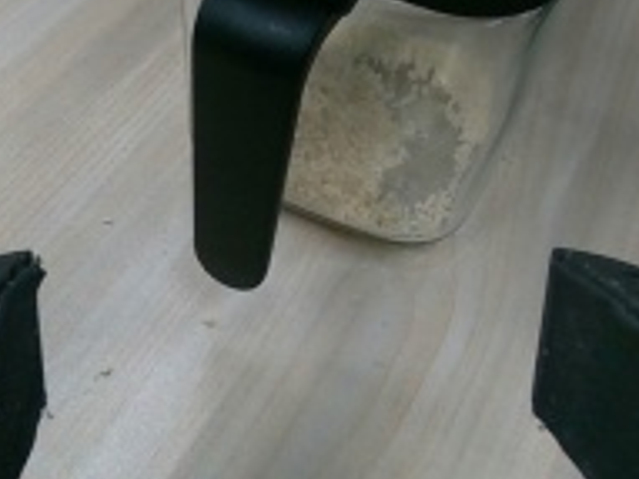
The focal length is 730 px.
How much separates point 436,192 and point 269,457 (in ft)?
0.216

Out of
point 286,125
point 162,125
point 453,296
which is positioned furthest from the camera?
point 162,125

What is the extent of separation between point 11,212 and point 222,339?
0.207 feet

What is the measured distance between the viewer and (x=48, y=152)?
0.604 feet

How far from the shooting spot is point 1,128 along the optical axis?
18.7cm

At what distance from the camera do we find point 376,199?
6.39 inches

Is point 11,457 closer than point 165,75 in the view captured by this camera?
Yes

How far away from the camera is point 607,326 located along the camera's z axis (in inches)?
3.47

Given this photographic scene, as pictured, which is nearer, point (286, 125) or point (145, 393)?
point (286, 125)

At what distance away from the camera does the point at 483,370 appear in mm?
159

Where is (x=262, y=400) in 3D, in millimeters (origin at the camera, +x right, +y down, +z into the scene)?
(-12, 33, 150)

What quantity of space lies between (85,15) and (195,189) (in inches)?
4.71

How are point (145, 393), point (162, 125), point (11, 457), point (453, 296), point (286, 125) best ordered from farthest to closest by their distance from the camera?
1. point (162, 125)
2. point (453, 296)
3. point (145, 393)
4. point (286, 125)
5. point (11, 457)

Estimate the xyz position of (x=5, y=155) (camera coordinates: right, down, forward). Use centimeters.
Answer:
(-8.2, -2.2, 18.2)

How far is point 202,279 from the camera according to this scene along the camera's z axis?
0.166 m

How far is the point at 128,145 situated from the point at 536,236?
0.105 m

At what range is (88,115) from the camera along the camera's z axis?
0.193 metres

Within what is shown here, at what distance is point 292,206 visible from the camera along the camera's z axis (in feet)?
0.589

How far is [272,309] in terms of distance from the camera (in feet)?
0.534

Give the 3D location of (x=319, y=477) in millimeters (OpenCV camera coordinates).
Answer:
(0, 46, 142)

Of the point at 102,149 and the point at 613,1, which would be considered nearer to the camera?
the point at 102,149

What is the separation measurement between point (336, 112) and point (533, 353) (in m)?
0.068

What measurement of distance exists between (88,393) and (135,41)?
4.46 inches
